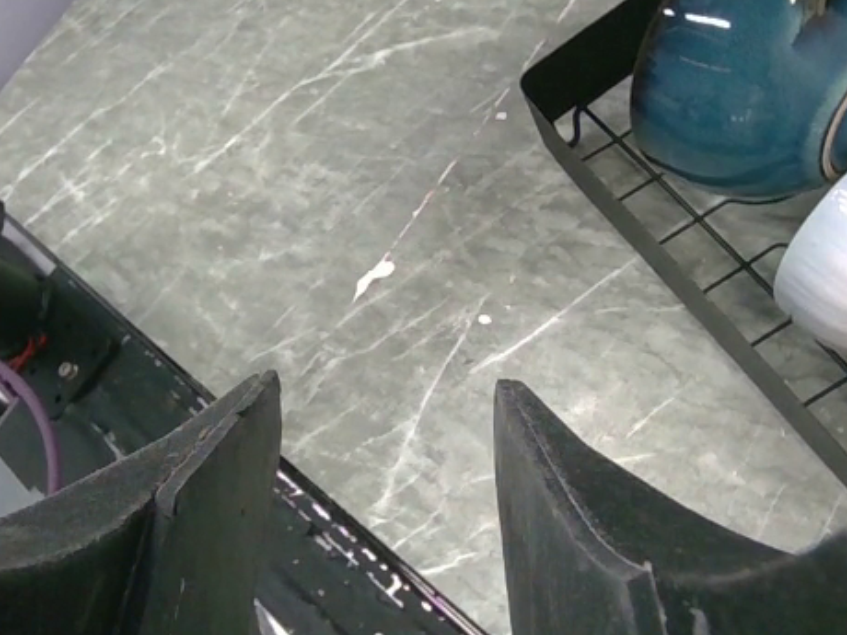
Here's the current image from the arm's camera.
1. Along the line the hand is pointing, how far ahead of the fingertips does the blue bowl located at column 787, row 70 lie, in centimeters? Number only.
15.5
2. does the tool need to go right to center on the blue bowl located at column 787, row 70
Yep.
